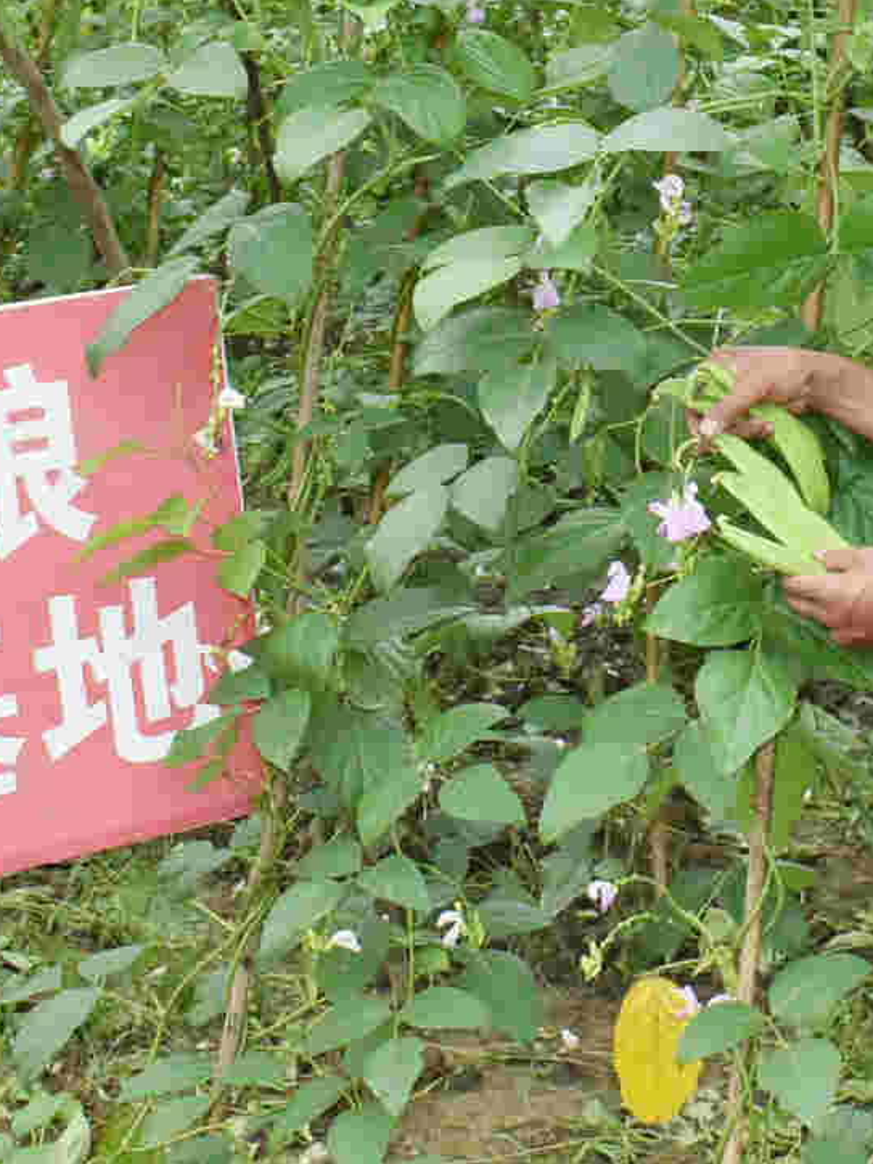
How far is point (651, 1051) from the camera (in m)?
1.89
